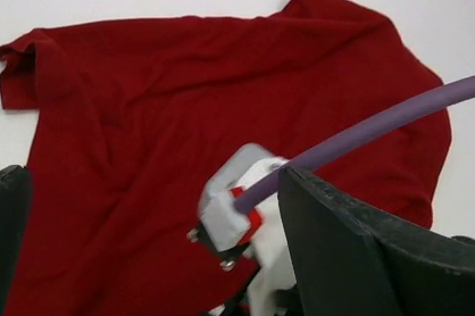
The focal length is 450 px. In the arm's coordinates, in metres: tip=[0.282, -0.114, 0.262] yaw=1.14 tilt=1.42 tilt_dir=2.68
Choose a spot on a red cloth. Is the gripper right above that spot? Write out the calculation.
Red cloth: pixel (148, 104)
Spot straight below the gripper: (111, 297)
Gap right in the picture: about 0.025 m
Gap up in the picture: about 0.182 m
Picture right, in the arm's axes = (cos(yaw), sin(yaw)) = (cos(1.14), sin(1.14)) = (0.418, 0.909)
Picture up, in the arm's axes = (-sin(yaw), cos(yaw)) = (-0.909, 0.418)
Move = gap right * picture right + gap up * picture up = 0.025 * (0.418, 0.909) + 0.182 * (-0.909, 0.418) = (-0.155, 0.099) m
New position = tip + move = (0.282, -0.114) + (-0.155, 0.099) = (0.127, -0.015) m
Distance to move = sqrt((-0.155)^2 + 0.099^2) = 0.184 m
Lined up (within 0.02 m)? 0.184 >= 0.02, so no
